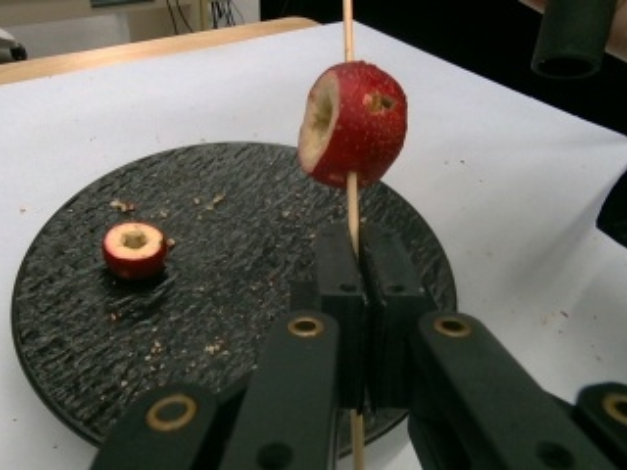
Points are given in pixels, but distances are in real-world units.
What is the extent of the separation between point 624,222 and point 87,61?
48.7 cm

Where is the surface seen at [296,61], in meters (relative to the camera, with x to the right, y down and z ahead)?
(-0.018, -0.189, 0.464)

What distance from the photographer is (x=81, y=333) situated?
6.97 inches

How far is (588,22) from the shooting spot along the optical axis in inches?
5.95

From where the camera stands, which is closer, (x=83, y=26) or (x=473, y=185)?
(x=473, y=185)

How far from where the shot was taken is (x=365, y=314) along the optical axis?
0.080 m

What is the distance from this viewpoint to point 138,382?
0.546 feet

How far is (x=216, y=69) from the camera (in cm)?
42.5

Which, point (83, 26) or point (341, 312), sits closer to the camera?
point (341, 312)

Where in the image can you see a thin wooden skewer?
[351,210]

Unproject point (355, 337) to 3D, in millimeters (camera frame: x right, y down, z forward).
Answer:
(8, 19, 78)

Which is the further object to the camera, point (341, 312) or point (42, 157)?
point (42, 157)

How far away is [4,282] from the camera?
0.691 ft

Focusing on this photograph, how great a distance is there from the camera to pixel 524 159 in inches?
14.42

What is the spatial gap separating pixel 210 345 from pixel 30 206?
0.155 metres

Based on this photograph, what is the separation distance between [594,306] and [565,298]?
0.054 ft

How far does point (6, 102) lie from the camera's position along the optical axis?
1.093 ft

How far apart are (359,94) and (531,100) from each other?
17.95 inches
